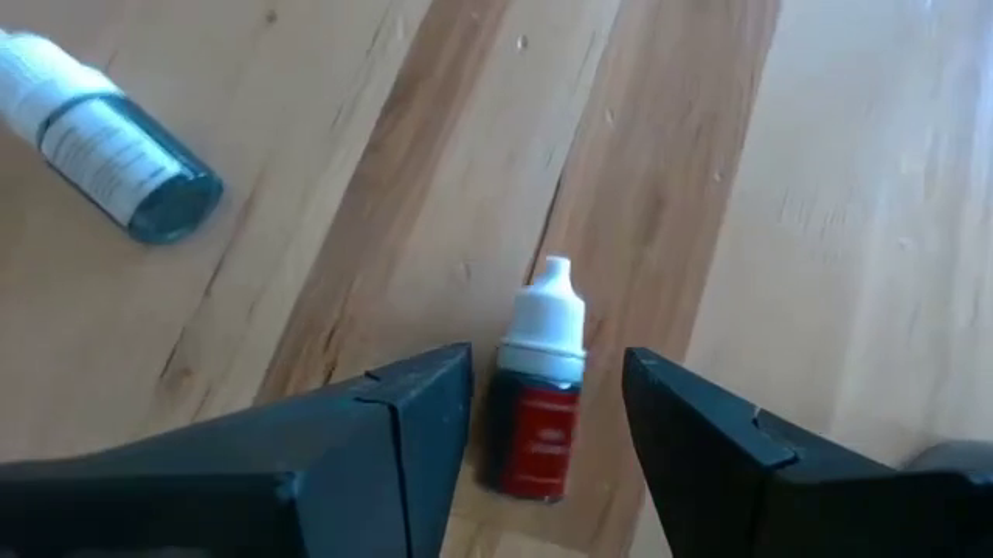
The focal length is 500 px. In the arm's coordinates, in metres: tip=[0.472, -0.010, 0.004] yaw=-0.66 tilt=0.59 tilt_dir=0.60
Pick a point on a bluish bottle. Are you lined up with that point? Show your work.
Bluish bottle: at (107, 132)
Going straight down, the gripper lands at: (554, 363)
Offset right in the picture ~ -0.082 m
Offset up in the picture ~ 0.037 m
Picture right, in the arm's axes = (cos(yaw), sin(yaw)) = (cos(-0.66), sin(-0.66)) = (0.790, -0.613)
Picture up, in the arm's axes = (-sin(yaw), cos(yaw)) = (0.613, 0.790)
Move = offset right * picture right + offset up * picture up = -0.082 * (0.790, -0.613) + 0.037 * (0.613, 0.790) = (-0.042, 0.079) m
Goal = tip + move = (0.472, -0.010) + (-0.042, 0.079) = (0.430, 0.069) m
Length of the move = sqrt((-0.042)**2 + 0.079**2) = 0.089 m
Lined up (within 0.02 m)? 0.089 >= 0.02, so no
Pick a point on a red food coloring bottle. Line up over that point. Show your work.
Red food coloring bottle: at (540, 406)
Going straight down, the gripper lands at: (554, 363)
Offset right in the picture ~ -0.005 m
Offset up in the picture ~ -0.009 m
Picture right, in the arm's axes = (cos(yaw), sin(yaw)) = (cos(-0.66), sin(-0.66)) = (0.790, -0.613)
Picture up, in the arm's axes = (-sin(yaw), cos(yaw)) = (0.613, 0.790)
Move = offset right * picture right + offset up * picture up = -0.005 * (0.790, -0.613) + (-0.009) * (0.613, 0.790) = (-0.009, -0.004) m
Goal = tip + move = (0.472, -0.010) + (-0.009, -0.004) = (0.463, -0.014) m
Length of the move = sqrt((-0.009)**2 + (-0.004)**2) = 0.010 m
Lined up before the move (within 0.02 m)? 0.010 < 0.02, so yes
